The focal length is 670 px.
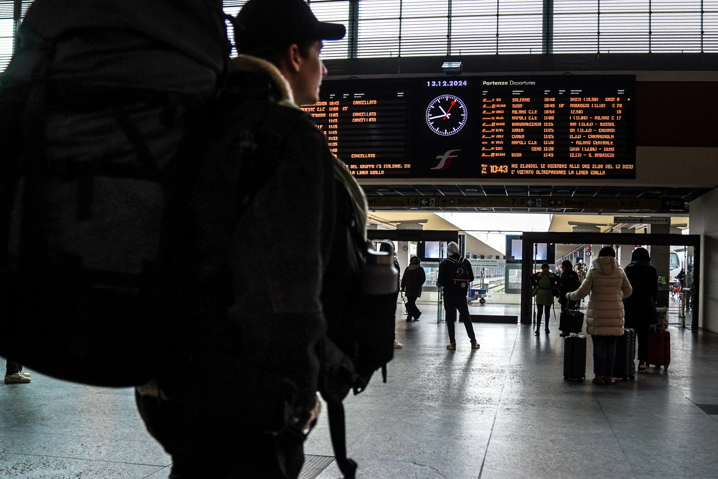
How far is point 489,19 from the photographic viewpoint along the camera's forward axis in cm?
1214

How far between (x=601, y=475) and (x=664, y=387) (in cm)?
383

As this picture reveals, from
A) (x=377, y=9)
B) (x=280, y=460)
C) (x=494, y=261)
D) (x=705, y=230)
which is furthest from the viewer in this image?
(x=494, y=261)

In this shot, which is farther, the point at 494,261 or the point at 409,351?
the point at 494,261

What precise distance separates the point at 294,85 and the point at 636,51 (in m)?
11.9

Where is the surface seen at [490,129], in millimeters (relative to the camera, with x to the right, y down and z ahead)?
(2104, -1757, 10742)

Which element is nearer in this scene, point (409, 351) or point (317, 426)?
point (317, 426)

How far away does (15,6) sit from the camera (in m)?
13.5

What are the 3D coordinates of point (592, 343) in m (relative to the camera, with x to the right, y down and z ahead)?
(3.72, 1.67, 10.75)

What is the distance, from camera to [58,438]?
4688 millimetres

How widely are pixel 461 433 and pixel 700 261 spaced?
42.8ft

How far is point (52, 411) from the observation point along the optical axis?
553 centimetres

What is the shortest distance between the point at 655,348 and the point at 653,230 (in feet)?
51.4

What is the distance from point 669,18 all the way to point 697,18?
47 centimetres

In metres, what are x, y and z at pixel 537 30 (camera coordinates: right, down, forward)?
(3.17, -3.72, 11.98)

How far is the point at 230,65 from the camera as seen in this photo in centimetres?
140

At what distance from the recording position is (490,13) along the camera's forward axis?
12102mm

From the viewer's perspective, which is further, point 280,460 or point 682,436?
point 682,436

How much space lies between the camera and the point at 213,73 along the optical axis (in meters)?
1.24

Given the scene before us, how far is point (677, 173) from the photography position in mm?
12055

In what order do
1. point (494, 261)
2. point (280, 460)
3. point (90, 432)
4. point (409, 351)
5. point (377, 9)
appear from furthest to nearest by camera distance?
point (494, 261) → point (377, 9) → point (409, 351) → point (90, 432) → point (280, 460)

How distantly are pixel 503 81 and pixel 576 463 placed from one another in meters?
7.68

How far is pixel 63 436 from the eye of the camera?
187 inches
